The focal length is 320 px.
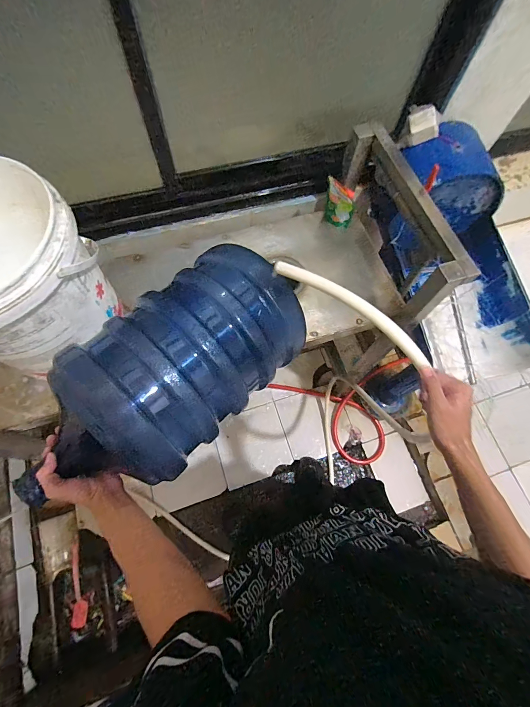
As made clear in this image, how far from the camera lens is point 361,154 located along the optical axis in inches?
30.74

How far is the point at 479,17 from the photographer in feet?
2.179

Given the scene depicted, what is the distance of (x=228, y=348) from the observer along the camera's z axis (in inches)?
18.81

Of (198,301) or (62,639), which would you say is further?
(62,639)

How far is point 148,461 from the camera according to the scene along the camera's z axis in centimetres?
45.3

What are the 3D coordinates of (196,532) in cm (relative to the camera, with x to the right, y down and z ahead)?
(-26.9, 70.1, 125.5)

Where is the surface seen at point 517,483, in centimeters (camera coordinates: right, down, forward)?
(109.4, 56.3, 138.4)

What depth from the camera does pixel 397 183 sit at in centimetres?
70.9

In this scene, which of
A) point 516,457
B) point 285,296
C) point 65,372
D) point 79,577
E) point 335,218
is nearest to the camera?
point 65,372

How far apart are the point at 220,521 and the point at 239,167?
1260 millimetres

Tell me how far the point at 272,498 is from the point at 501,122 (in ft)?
4.877

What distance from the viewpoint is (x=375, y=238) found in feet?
3.176

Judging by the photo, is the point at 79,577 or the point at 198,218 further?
the point at 79,577

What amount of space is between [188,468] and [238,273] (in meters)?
1.019

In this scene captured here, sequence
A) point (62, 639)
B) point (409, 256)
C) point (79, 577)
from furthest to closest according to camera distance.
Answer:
point (79, 577) > point (62, 639) > point (409, 256)

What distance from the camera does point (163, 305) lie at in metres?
0.481

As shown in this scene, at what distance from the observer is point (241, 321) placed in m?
0.491

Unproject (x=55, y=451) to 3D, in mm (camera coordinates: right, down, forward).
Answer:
(-299, 140, 457)

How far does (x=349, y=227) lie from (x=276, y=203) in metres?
0.238

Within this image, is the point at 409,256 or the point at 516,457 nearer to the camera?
the point at 409,256

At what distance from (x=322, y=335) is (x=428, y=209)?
1.126ft

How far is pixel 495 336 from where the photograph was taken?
877 millimetres

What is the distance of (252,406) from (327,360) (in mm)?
407
